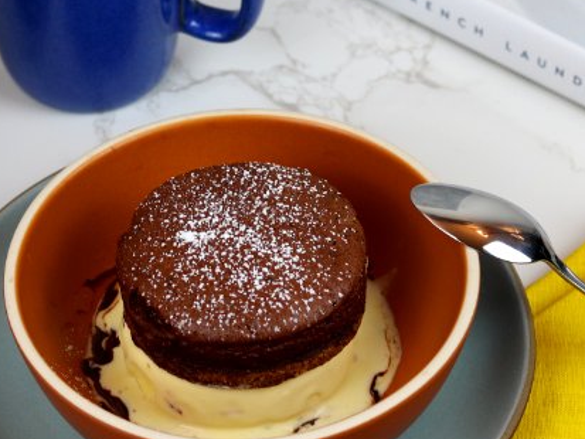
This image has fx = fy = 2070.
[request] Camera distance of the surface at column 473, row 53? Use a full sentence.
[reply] The surface at column 473, row 53 has a depth from the camera of 89 cm.
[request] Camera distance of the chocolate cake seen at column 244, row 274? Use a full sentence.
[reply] The chocolate cake seen at column 244, row 274 has a depth from the camera of 69 cm.
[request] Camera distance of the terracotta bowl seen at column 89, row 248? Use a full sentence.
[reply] The terracotta bowl seen at column 89, row 248 has a depth from the camera of 77 cm.
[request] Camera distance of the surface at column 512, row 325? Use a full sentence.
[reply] The surface at column 512, row 325 has a depth from the camera of 73 cm.
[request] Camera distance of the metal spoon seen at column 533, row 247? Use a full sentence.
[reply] The metal spoon seen at column 533, row 247 has a depth from the camera of 75 cm.
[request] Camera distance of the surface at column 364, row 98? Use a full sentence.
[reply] The surface at column 364, row 98 has a depth from the camera of 88 cm.
